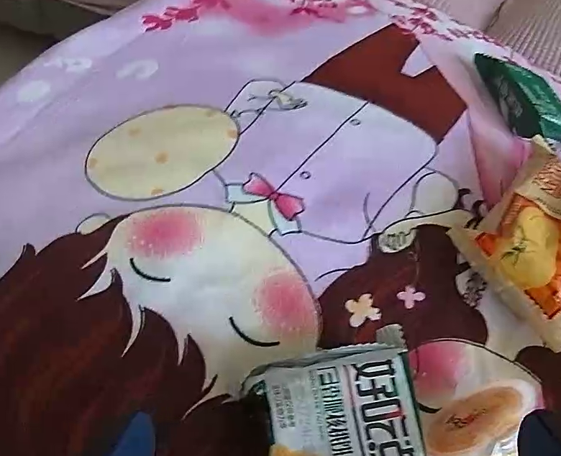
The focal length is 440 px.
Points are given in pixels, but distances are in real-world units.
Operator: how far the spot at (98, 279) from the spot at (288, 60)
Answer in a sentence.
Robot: Between the spot at (98, 279) and the spot at (288, 60), the distance is 16 cm.
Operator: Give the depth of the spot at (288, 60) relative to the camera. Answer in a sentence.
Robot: Measured from the camera, the spot at (288, 60) is 24 cm away.
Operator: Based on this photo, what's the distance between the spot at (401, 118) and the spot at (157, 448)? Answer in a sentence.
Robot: The 3D distance between the spot at (401, 118) and the spot at (157, 448) comes to 19 cm.
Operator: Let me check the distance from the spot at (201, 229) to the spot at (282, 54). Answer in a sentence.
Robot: The direct distance between the spot at (201, 229) and the spot at (282, 54) works out to 13 cm.
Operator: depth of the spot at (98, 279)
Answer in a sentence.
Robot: The z-distance from the camera to the spot at (98, 279) is 16 cm.
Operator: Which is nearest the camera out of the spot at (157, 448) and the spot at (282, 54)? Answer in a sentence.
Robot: Looking at the spot at (157, 448) and the spot at (282, 54), the camera sits closer to the spot at (157, 448).
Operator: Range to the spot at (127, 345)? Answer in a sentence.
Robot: The estimated depth of the spot at (127, 345) from the camera is 15 cm.
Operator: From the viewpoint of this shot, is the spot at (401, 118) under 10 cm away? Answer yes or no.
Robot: no
